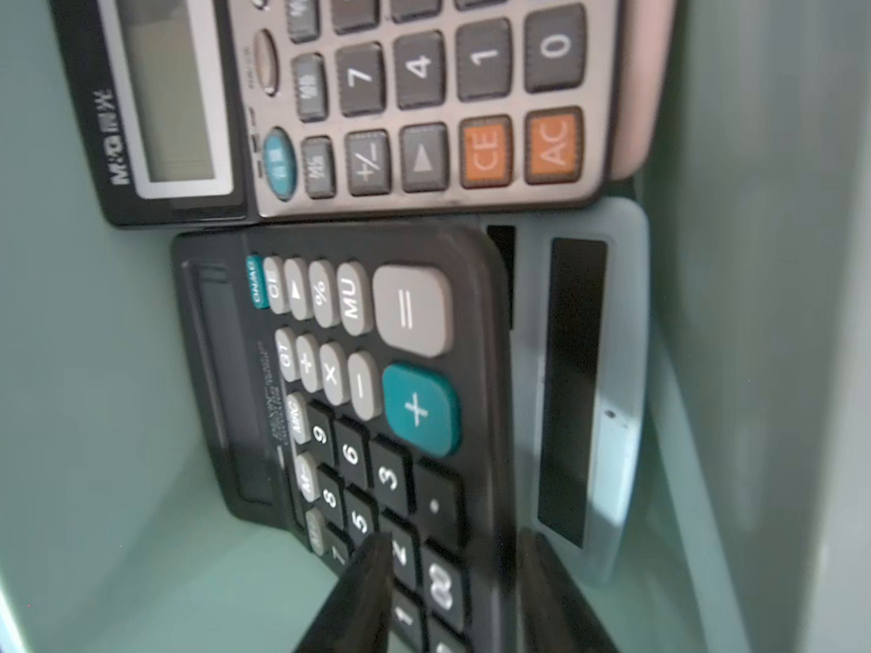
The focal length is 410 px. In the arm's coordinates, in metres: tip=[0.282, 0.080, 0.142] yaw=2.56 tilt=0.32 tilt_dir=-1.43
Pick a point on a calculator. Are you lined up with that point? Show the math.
Calculator: pixel (294, 85)
Going straight down, the gripper lands at: (461, 554)
Offset right in the picture ≈ -0.060 m
Offset up in the picture ≈ 0.106 m
Picture right, in the arm's axes = (cos(yaw), sin(yaw)) = (cos(2.56), sin(2.56)) = (-0.836, 0.549)
Picture up, in the arm's axes = (-sin(yaw), cos(yaw)) = (-0.549, -0.836)
Move = offset right * picture right + offset up * picture up = -0.060 * (-0.836, 0.549) + 0.106 * (-0.549, -0.836) = (-0.008, -0.122) m
Goal = tip + move = (0.282, 0.080) + (-0.008, -0.122) = (0.274, -0.042) m
Distance to move = sqrt((-0.008)^2 + (-0.122)^2) = 0.122 m
Lined up (within 0.02 m)? 0.122 >= 0.02, so no
